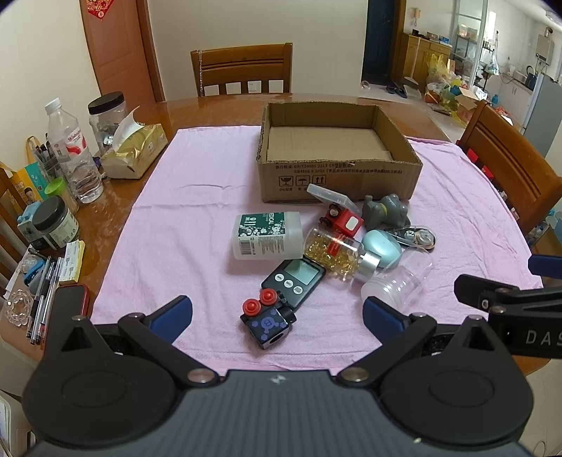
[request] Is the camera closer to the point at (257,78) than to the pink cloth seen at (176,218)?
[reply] No
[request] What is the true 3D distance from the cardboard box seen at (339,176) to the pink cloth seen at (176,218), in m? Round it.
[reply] Looks like 0.26 metres.
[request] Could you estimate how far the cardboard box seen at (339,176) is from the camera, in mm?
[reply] It's about 364 millimetres away.
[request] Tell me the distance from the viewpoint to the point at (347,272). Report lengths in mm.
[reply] I'd estimate 304 millimetres.
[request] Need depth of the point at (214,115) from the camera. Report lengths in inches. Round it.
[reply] I'd estimate 25 inches.
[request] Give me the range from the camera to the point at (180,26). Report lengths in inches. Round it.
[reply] Estimated at 60 inches.
